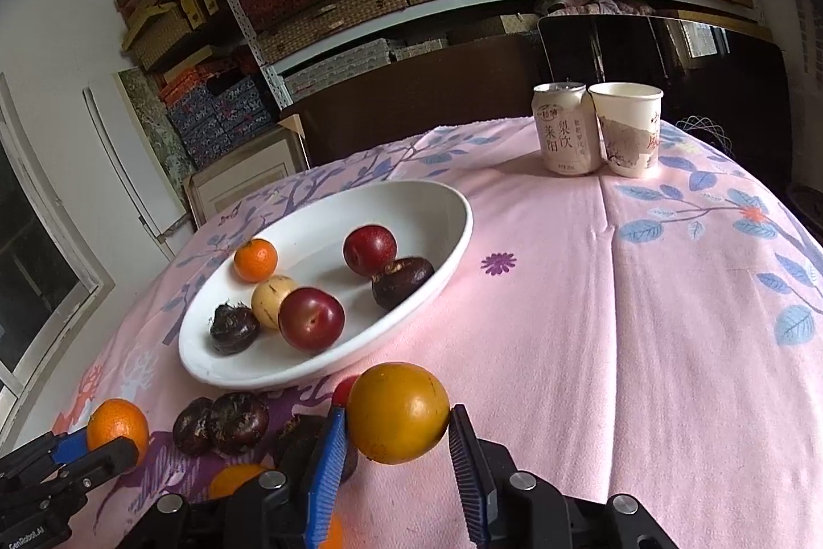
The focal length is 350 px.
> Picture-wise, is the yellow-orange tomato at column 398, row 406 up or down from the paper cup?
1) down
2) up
1
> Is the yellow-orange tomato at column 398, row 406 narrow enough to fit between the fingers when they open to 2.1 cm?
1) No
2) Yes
1
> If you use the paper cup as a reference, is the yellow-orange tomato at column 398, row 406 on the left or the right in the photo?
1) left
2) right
1
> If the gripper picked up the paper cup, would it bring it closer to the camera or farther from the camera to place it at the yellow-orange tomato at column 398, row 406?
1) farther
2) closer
2
